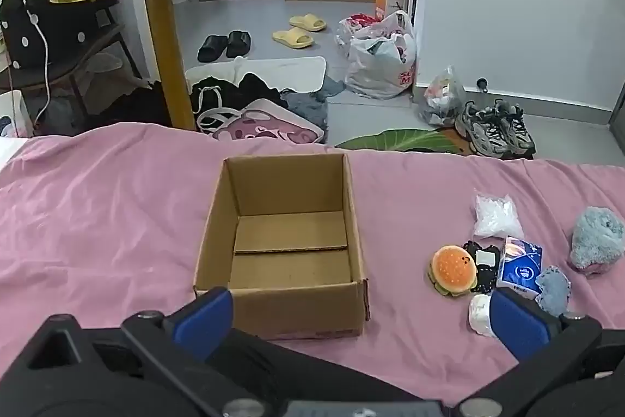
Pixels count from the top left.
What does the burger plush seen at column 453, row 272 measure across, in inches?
2.3 in.

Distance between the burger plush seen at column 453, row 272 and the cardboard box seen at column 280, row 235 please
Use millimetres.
212 mm.

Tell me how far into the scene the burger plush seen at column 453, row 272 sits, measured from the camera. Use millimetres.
438 mm.

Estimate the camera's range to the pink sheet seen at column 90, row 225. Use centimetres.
48.6 cm.

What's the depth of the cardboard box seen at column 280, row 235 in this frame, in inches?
19.4 in.

